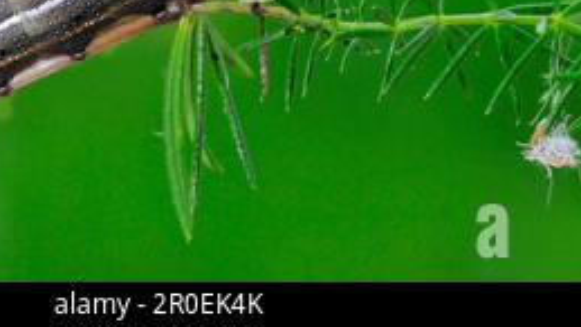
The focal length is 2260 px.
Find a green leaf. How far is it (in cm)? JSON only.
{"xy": [178, 126], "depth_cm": 16.6}
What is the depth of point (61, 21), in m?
0.193
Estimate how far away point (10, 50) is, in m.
0.196
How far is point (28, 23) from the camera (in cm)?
19.6
